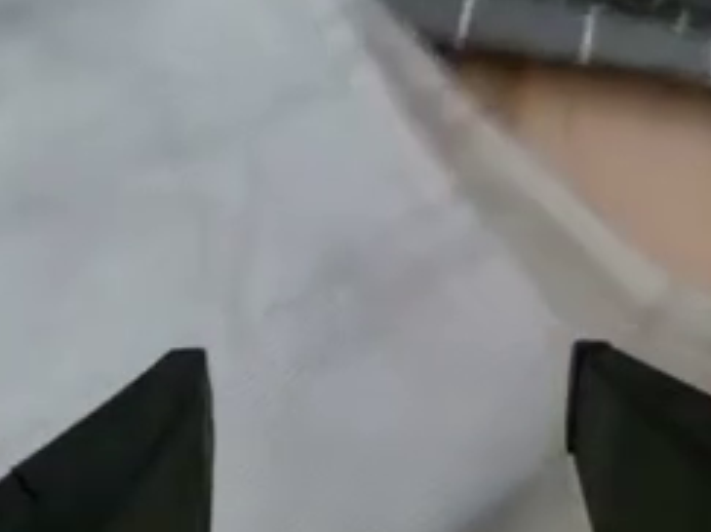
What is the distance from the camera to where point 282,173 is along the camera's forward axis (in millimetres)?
240

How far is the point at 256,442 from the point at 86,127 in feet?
0.341

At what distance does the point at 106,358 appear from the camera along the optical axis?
8.71 inches

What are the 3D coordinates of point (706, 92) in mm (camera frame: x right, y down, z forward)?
(89, -45, 246)

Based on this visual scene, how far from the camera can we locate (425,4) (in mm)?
242

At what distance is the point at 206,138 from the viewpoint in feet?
0.813

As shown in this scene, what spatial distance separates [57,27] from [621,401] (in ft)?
0.753

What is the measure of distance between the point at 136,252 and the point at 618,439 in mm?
163

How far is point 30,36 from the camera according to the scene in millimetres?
273

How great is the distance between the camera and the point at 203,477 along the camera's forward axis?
0.102 m

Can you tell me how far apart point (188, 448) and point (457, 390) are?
125mm

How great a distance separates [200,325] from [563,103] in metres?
0.108

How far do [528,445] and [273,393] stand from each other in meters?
0.057

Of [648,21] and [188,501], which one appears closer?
[188,501]

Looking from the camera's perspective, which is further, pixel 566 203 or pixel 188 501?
pixel 566 203

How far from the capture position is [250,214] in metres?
0.236

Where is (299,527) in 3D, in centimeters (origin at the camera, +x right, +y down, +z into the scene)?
(-1.2, 5.5, 20.0)

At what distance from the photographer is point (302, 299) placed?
224 mm

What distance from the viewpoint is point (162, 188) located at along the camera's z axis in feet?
0.795

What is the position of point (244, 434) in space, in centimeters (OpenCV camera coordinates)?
(-2.5, 3.7, 21.0)
